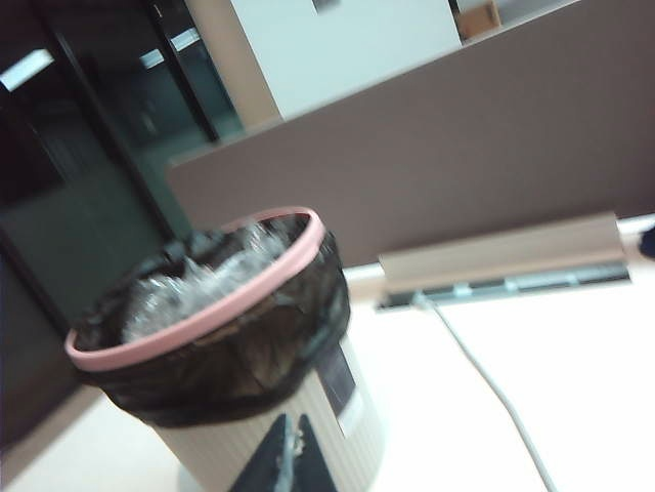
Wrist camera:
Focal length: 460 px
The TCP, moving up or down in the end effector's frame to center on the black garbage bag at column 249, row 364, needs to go 18 cm down.
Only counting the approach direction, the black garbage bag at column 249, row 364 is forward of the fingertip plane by 19 cm.
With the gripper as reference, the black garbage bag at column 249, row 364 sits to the left.
